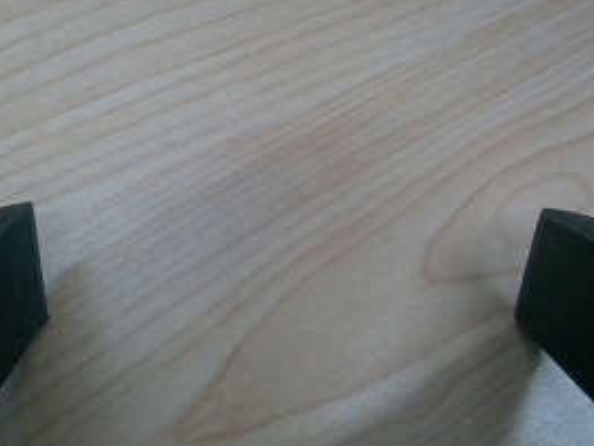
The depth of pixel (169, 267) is 98 millimetres.
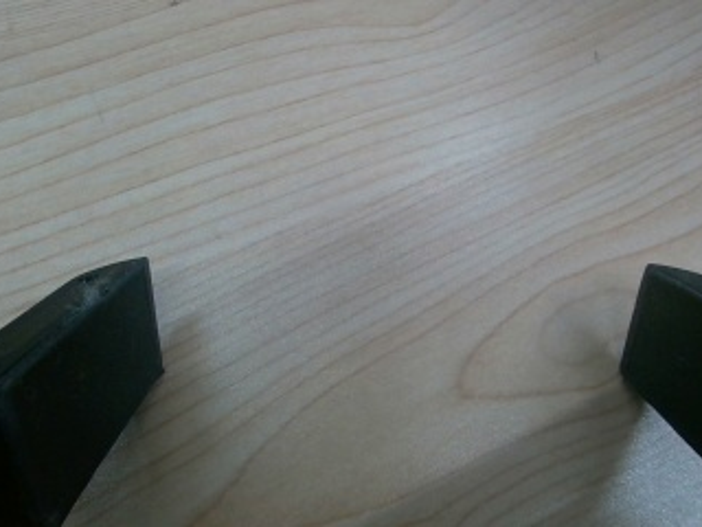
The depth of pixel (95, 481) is 86 millimetres.
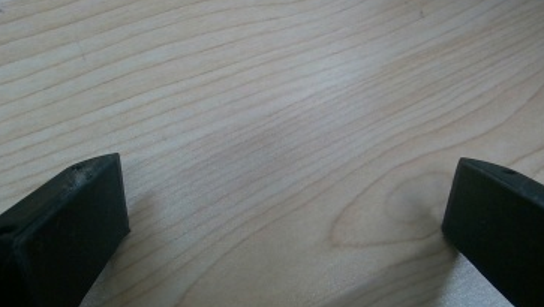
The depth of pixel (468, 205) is 78 millimetres.
